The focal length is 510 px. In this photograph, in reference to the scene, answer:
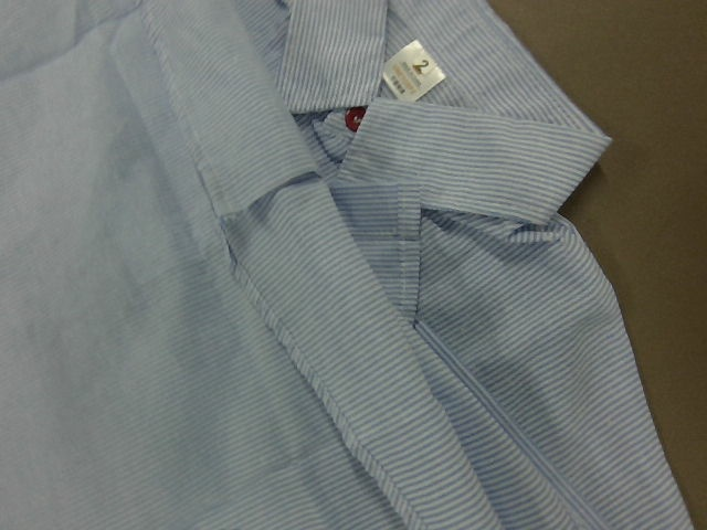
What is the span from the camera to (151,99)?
0.797 feet

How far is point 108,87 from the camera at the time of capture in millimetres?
247

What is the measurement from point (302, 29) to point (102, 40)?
4.00 inches

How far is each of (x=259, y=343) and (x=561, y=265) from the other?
0.422ft

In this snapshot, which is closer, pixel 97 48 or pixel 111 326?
pixel 111 326

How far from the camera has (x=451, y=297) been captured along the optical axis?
210 mm

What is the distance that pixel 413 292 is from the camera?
8.25 inches

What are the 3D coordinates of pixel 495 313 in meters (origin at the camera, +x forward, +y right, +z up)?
(0.206, 0.057, -0.020)

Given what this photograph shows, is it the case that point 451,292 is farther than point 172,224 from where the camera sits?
No

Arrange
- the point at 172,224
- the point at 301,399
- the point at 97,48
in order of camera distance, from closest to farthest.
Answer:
the point at 301,399
the point at 172,224
the point at 97,48

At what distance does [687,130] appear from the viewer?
218 mm

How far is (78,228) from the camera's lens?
237 millimetres

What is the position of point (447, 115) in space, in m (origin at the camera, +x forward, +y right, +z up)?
(0.221, 0.040, 0.064)

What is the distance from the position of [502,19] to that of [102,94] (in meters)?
0.192

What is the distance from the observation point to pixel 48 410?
22.5 cm

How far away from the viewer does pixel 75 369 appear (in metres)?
0.225

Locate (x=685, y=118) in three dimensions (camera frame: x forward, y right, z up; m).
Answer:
(0.219, 0.142, 0.062)

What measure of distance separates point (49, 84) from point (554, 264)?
25.4 centimetres

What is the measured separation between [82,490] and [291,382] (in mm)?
101

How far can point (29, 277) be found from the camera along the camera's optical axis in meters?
0.237

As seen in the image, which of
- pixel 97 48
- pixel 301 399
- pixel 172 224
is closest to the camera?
pixel 301 399

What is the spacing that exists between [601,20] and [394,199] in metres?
0.125

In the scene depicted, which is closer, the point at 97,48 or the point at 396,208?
the point at 396,208
